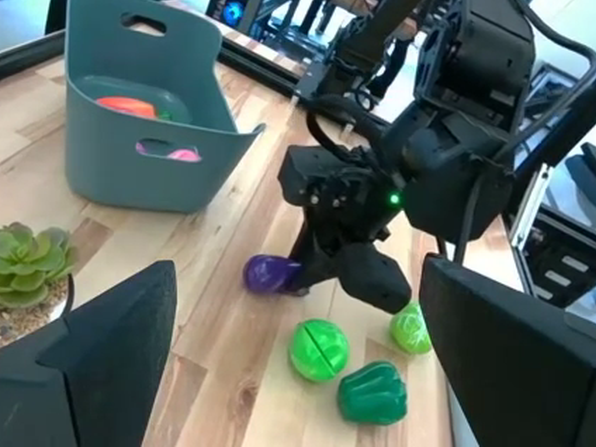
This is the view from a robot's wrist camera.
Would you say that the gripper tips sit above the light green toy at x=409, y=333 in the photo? yes
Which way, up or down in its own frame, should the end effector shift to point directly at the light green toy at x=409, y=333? down
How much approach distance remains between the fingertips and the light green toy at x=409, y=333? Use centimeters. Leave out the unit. 27.3
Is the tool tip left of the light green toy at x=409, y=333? yes
